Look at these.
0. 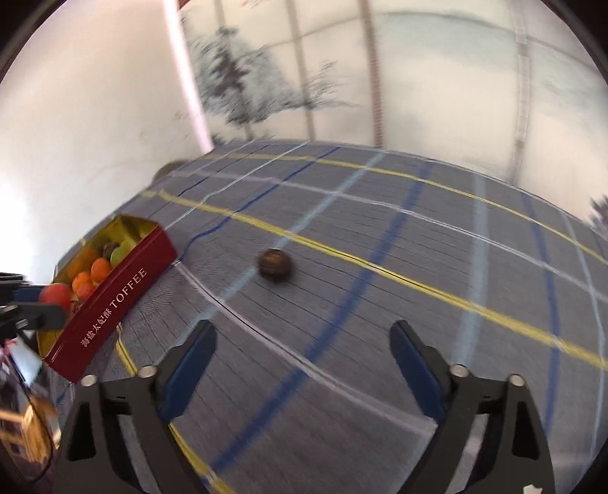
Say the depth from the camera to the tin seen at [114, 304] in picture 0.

Along the camera's viewing axis, the tin seen at [114, 304] in picture 0 is 19.2 cm out.

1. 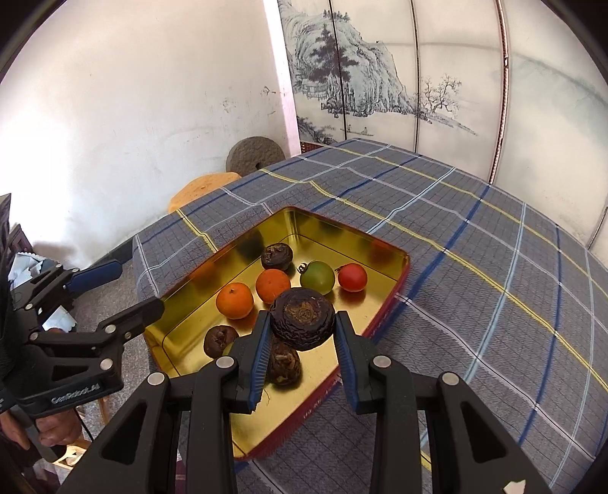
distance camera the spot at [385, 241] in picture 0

From where the picture was taken, the spot at [385, 241] in picture 0 is about 23.7 cm away.

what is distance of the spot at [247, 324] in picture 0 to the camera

The distance between the camera and the spot at [247, 324] in picture 0 comes out to 18.7 cm.

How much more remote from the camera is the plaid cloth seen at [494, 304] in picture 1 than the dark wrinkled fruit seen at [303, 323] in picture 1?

Taking the dark wrinkled fruit seen at [303, 323] in picture 1 as the reference, the plaid cloth seen at [494, 304] in picture 1 is farther away by 9.5 cm.

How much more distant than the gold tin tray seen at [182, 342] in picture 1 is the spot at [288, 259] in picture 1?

The distance from the camera to the spot at [288, 259] in picture 1 exceeds that to the gold tin tray seen at [182, 342] in picture 1 by 5.3 cm.

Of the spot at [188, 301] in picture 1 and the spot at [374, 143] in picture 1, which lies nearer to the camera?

Out of the spot at [188, 301] in picture 1 and the spot at [374, 143] in picture 1, closest to the camera is the spot at [188, 301] in picture 1.

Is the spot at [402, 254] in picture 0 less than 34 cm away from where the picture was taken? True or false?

True.

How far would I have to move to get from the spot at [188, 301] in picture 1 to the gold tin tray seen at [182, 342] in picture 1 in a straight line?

As the crow flies, the spot at [188, 301] in picture 1 to the gold tin tray seen at [182, 342] in picture 1 is 4.8 cm.

